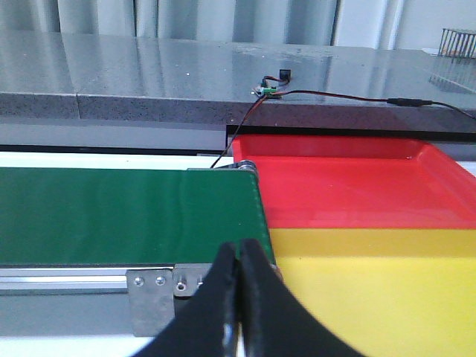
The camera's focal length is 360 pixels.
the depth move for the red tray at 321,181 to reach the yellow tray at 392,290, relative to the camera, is closer
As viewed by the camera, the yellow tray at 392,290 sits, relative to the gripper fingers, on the right.
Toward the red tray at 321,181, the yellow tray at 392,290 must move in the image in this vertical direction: up.
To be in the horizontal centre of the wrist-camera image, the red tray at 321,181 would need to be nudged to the left.
